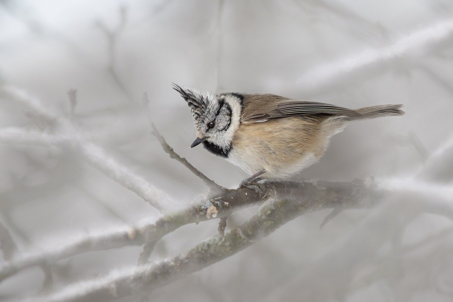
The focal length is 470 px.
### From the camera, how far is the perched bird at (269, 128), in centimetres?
It's roughly 24.9 centimetres from the lens.

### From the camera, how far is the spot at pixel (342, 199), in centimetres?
It's roughly 25.1 centimetres from the lens.

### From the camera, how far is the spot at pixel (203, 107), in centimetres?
It's roughly 25.0 centimetres from the lens.

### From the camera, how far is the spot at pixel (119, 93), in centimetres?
It's roughly 26.8 centimetres from the lens.

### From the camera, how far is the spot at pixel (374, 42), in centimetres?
It's roughly 28.6 centimetres from the lens.

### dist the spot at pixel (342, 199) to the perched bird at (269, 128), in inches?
2.1 inches

